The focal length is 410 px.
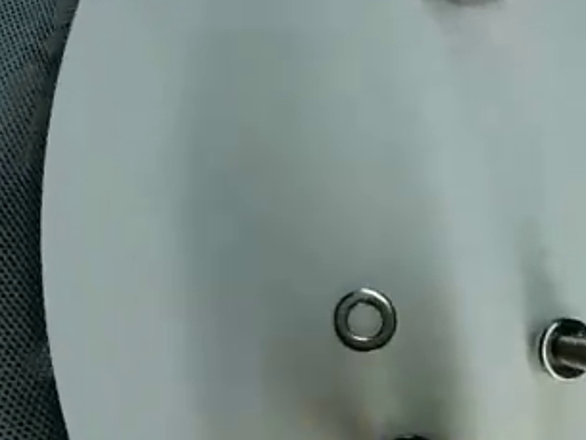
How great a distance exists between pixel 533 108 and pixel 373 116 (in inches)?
2.33

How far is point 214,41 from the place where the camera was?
162 mm

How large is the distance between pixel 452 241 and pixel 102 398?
0.144 m

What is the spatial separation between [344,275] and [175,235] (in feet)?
0.207

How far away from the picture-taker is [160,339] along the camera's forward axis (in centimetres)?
13.7

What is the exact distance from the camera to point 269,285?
0.434 feet

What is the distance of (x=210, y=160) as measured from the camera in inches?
5.82

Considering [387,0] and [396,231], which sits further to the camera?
[387,0]

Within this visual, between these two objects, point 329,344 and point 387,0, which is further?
point 387,0

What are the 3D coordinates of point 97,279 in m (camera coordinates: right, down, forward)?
(-0.080, 0.021, 0.149)

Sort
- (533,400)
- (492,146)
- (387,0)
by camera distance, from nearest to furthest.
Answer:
(533,400), (492,146), (387,0)

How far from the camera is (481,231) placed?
0.397ft

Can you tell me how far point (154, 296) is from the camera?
14.1cm

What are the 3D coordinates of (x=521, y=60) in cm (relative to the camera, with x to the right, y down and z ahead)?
(8.4, -6.6, 13.2)

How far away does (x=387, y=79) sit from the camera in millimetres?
140

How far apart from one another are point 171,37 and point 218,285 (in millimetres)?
115

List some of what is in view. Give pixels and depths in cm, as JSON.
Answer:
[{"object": "loose washer", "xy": [364, 321], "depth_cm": 12.3}]

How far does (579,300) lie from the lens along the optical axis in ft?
0.355
